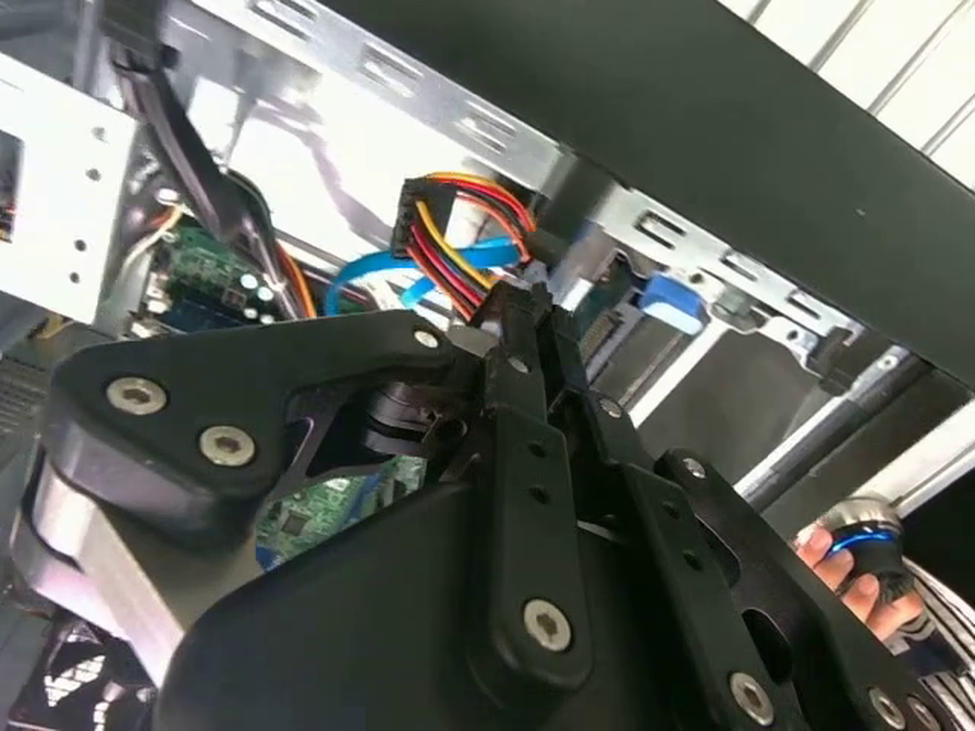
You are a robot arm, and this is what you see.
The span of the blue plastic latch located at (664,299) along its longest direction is 0.6 in.
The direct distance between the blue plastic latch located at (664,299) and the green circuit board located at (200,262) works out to 9.9 in.
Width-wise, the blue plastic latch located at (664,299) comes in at 0.4 in.
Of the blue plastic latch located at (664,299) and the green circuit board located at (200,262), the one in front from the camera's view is the blue plastic latch.
